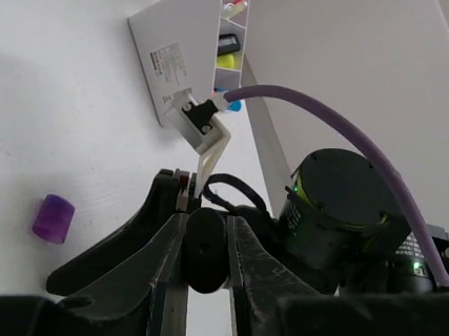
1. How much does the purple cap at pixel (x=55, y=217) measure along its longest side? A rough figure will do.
3 centimetres
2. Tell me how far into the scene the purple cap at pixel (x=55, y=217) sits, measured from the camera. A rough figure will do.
31 centimetres
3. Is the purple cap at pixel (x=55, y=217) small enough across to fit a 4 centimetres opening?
yes
